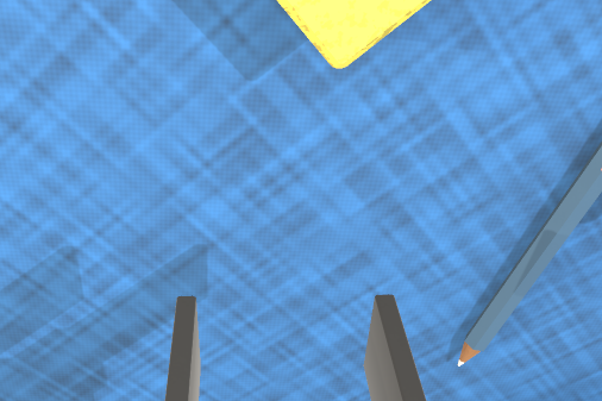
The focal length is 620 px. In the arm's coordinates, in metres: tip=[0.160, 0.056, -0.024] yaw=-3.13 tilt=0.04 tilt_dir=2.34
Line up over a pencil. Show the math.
Pencil: at (544, 245)
Spot straight below the gripper: (265, 180)
Gap right in the picture ≈ 0.094 m
Gap up in the picture ≈ -0.024 m
Picture right, in the arm's axes = (cos(yaw), sin(yaw)) = (cos(-3.13), sin(-3.13)) = (-1.000, -0.012)
Picture up, in the arm's axes = (-sin(yaw), cos(yaw)) = (0.012, -1.000)
Move = gap right × picture right + gap up × picture up = 0.094 × (-1.000, -0.012) + (-0.024) × (0.012, -1.000) = (-0.094, 0.023) m
New position = tip + move = (0.160, 0.056) + (-0.094, 0.023) = (0.066, 0.079) m
Length of the move = √((-0.094)² + 0.023²) = 0.097 m
Lined up already (within 0.02 m)? 0.097 ≥ 0.02, so no
